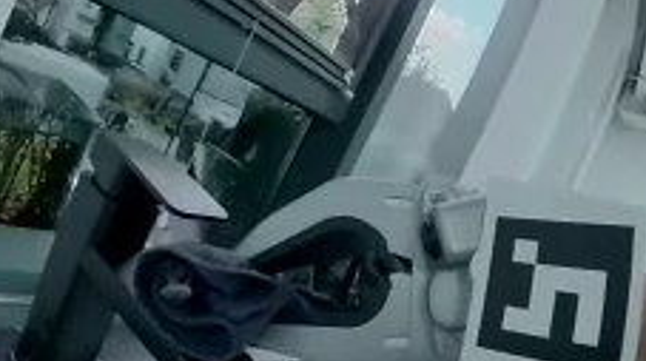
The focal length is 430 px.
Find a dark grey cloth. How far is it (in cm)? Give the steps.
Position in the image: (209, 302)
Endpoints: (176, 246), (255, 340)
Span in pixels = sqrt((255 - 176)**2 + (340 - 246)**2) = 123 px
Actual span ~ 5.6 cm
Distance = focal length * actual span / span in pixels = 430 * 5.6 / 123 = 19.6 cm
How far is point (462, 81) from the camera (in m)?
1.555
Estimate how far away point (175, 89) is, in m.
0.769
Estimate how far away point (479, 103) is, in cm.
167.1
